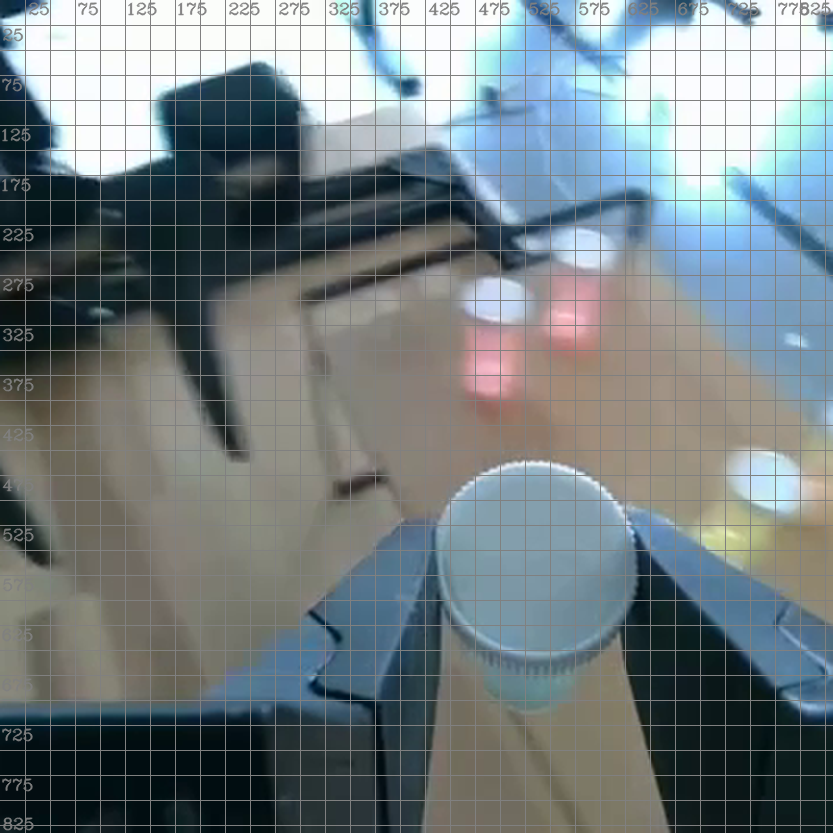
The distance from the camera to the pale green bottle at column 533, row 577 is 9 centimeters.
